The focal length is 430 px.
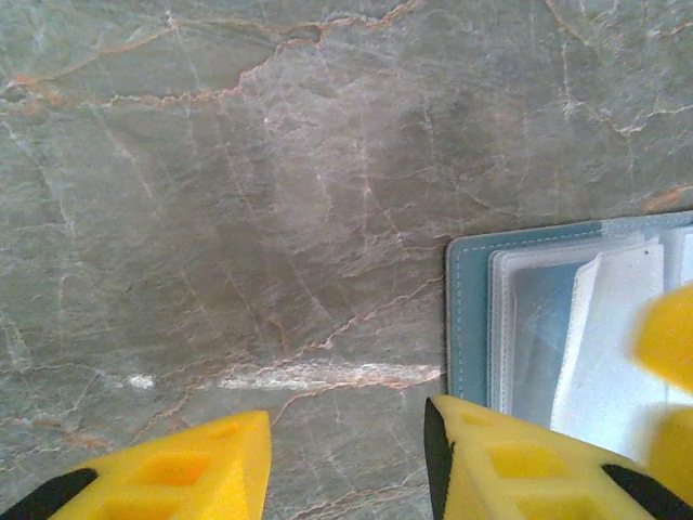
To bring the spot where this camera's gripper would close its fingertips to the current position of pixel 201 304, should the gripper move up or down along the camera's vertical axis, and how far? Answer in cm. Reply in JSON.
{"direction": "up", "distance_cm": 2.3}

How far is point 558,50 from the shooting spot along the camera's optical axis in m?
0.133

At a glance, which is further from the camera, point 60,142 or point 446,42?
point 446,42

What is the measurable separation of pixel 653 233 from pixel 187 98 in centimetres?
16.5

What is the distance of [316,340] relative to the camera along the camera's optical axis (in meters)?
0.129

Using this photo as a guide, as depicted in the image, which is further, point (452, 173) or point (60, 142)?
point (452, 173)

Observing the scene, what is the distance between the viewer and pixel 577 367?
0.158 m

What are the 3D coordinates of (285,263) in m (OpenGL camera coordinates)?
(-0.016, -0.001, -0.122)

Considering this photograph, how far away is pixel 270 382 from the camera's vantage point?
127mm

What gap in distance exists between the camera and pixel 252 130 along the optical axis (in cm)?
11.3

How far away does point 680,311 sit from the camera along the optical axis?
9.0 centimetres

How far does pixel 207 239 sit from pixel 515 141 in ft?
0.325

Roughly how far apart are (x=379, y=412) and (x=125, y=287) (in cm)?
8.6

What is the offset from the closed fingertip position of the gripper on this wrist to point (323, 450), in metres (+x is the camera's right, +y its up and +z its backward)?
(-0.007, -0.026, -0.043)

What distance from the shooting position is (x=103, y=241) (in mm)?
108

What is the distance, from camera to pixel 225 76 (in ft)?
0.357

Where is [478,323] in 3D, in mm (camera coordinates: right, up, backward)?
(46, -21, -143)

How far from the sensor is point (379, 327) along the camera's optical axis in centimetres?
13.4

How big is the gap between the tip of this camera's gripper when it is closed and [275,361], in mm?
39

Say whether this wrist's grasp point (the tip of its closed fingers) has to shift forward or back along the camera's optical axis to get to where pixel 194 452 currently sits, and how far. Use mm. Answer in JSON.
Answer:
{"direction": "back", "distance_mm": 22}

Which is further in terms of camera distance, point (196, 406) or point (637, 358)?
point (196, 406)

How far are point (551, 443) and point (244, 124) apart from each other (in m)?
0.099

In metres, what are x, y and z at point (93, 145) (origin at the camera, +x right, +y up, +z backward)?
(-0.061, 0.028, -0.103)

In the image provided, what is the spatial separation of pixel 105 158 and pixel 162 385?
2.45 inches

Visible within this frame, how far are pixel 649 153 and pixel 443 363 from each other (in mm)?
105
